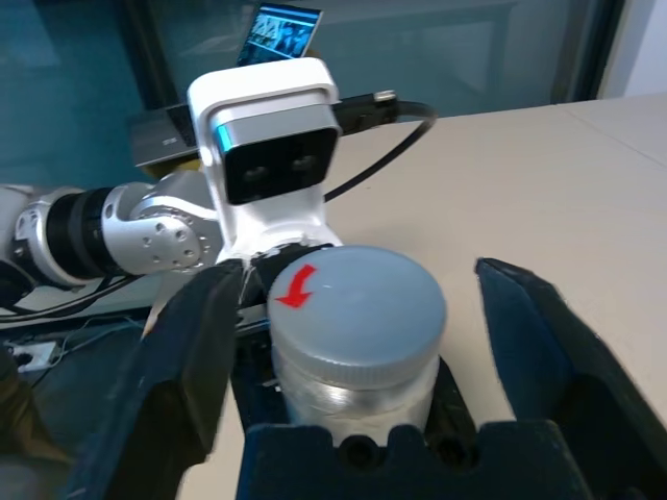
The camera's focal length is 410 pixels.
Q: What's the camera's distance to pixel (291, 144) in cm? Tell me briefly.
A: Around 16 cm.
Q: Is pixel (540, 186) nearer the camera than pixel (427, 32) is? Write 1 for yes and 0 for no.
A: 1
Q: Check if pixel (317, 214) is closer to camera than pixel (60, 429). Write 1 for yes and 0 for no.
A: 1
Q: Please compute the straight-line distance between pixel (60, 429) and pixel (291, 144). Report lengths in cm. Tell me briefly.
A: The distance is about 139 cm.
